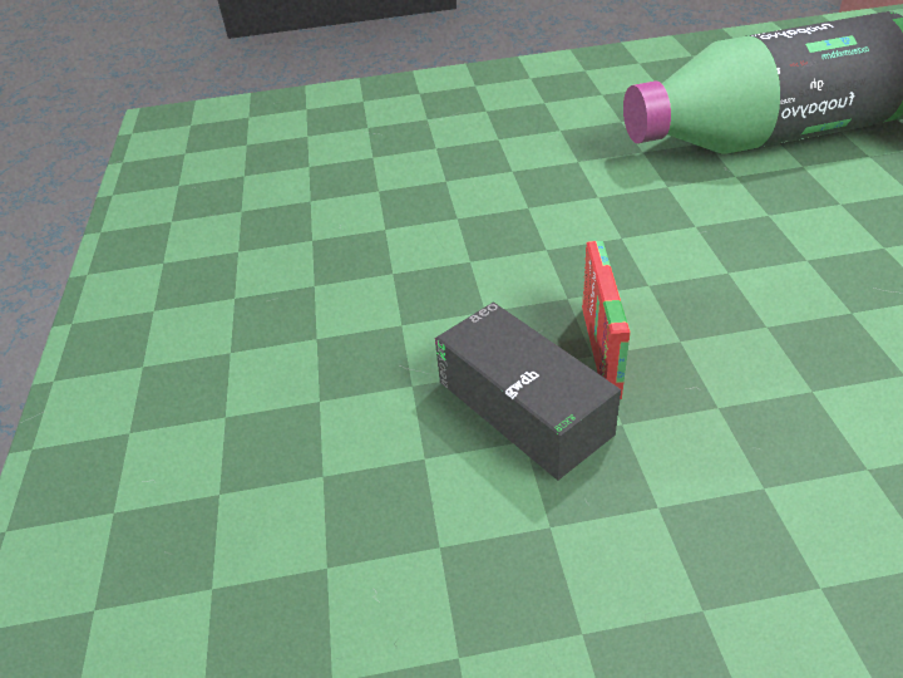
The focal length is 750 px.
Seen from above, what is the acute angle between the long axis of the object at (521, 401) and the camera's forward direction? 36 degrees
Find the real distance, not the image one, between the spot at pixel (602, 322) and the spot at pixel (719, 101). 17cm
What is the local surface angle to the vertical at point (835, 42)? 66 degrees
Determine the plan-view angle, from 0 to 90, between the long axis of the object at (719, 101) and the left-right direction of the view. 14 degrees
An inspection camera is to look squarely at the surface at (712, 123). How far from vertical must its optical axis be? 87 degrees
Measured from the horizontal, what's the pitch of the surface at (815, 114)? 84 degrees
